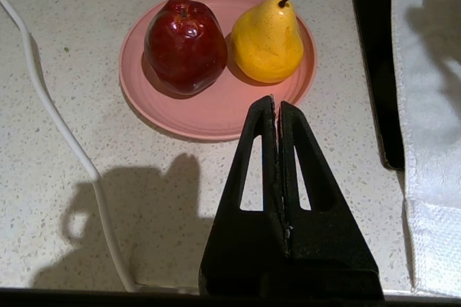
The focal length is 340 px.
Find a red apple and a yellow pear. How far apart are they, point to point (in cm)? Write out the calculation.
Red apple: at (184, 41), depth ≈ 26.8 cm
Yellow pear: at (267, 45), depth ≈ 28.9 cm
Offset across the image ≈ 6.8 cm
Depth offset = 28.9 - 26.8 = 2.1 cm
Distance = sqrt(offset across the image^2 + depth offset^2) = sqrt(6.8^2 + 2.1^2) = 7.1 cm
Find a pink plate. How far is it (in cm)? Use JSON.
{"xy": [202, 116], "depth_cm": 31.6}
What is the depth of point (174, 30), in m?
0.266
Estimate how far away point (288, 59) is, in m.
0.302
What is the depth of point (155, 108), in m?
0.315
